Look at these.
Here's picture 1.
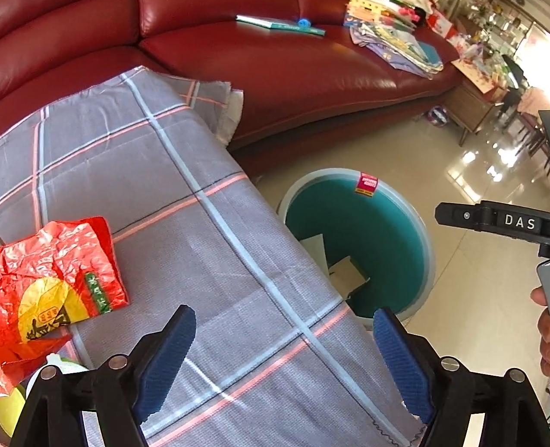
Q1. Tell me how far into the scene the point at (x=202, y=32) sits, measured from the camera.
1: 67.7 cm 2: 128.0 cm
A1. 1: 67.7 cm

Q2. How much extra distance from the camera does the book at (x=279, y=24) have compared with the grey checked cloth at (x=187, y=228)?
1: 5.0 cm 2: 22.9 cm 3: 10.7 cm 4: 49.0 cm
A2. 4: 49.0 cm

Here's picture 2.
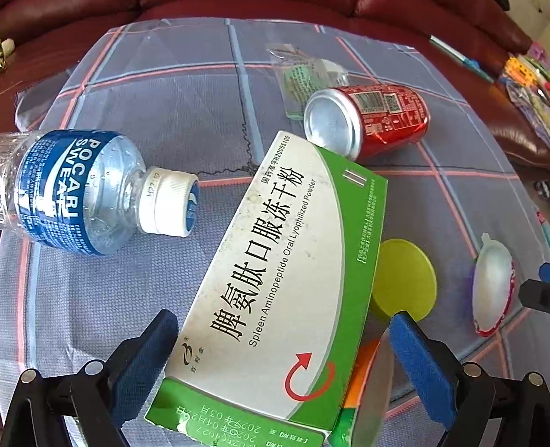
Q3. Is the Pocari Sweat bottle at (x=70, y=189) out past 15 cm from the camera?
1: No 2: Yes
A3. 1: No

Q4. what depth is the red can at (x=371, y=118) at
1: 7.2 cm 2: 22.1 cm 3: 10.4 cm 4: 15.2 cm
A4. 4: 15.2 cm

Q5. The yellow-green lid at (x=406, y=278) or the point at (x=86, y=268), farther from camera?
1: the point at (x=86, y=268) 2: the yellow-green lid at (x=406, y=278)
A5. 2: the yellow-green lid at (x=406, y=278)

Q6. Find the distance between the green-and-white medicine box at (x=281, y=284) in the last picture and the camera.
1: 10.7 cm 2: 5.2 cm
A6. 1: 10.7 cm

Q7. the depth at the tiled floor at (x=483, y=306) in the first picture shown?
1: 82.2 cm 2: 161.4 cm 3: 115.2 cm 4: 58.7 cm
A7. 1: 82.2 cm

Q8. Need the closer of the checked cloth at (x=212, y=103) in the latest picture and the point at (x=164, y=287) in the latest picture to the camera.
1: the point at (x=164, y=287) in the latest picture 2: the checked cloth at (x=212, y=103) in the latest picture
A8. 1: the point at (x=164, y=287) in the latest picture

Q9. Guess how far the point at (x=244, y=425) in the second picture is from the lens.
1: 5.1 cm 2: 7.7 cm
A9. 2: 7.7 cm

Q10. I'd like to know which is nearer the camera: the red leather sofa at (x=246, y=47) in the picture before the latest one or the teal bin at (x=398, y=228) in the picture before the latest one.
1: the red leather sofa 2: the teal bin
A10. 2: the teal bin

